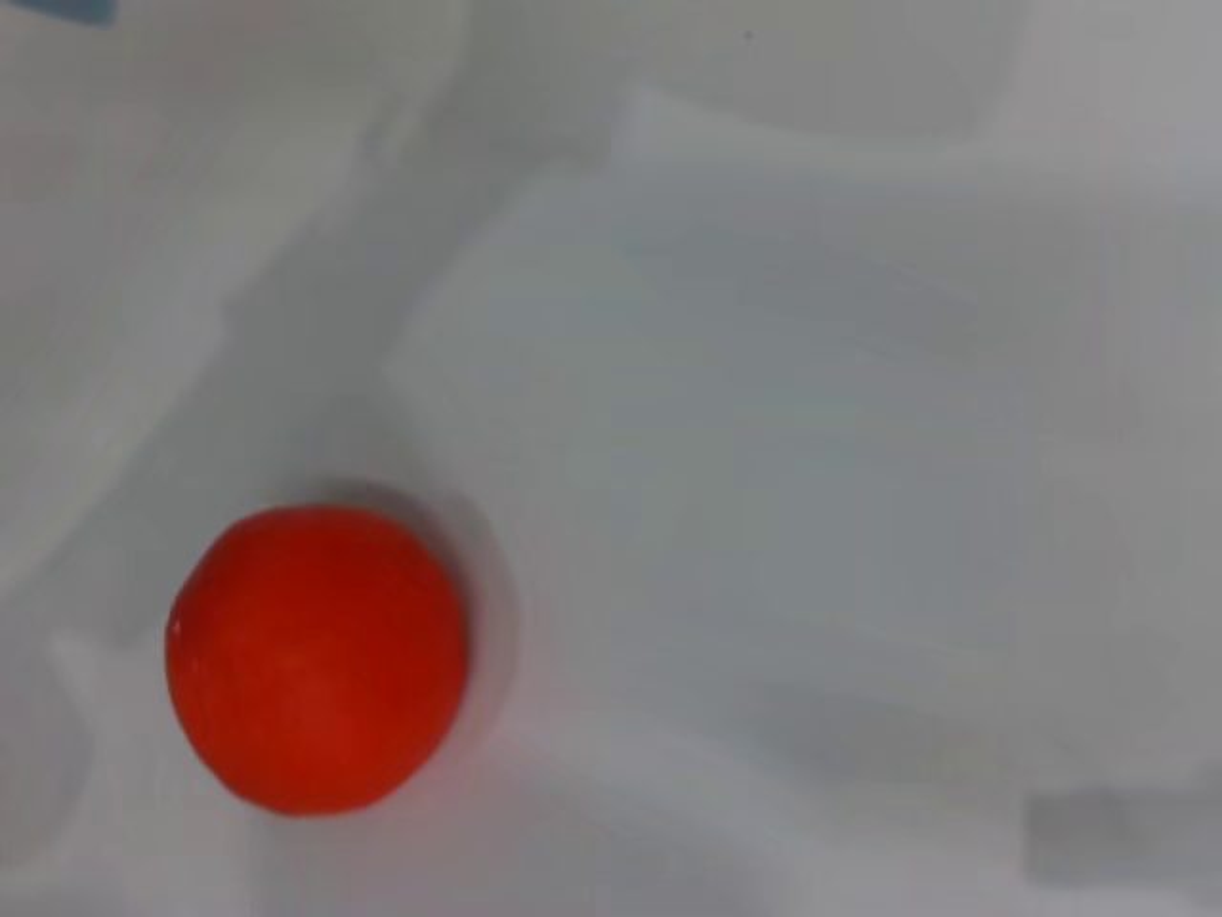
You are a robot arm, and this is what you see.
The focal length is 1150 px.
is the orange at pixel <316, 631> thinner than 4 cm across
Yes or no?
No

